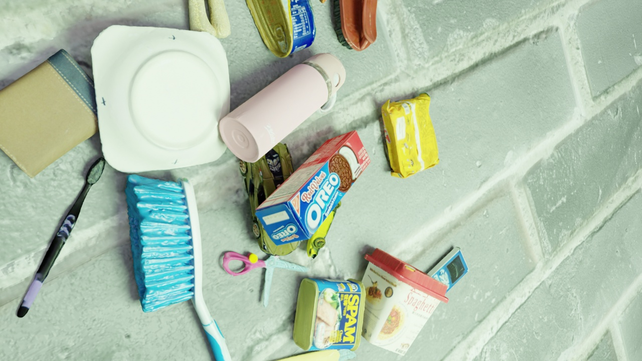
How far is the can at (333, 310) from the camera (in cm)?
66.5
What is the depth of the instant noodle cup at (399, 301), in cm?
70.0
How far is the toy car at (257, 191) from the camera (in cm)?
61.6
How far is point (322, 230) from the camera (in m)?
0.647
